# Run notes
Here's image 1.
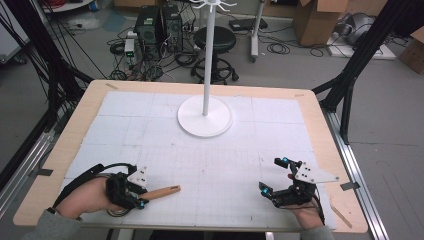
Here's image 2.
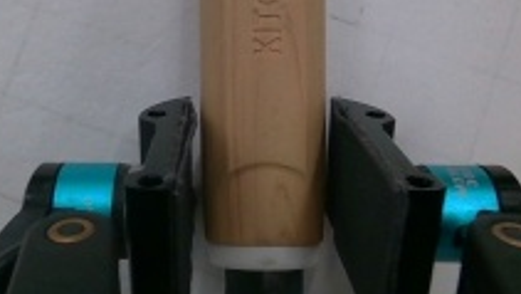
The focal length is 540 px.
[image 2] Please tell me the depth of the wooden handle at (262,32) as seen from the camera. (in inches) 3.3 inches
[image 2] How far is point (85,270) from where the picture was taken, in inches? 2.4 inches
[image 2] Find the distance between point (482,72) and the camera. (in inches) 4.6 inches
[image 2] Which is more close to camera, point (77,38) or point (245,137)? Point (245,137)
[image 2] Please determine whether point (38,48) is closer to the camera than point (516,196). No
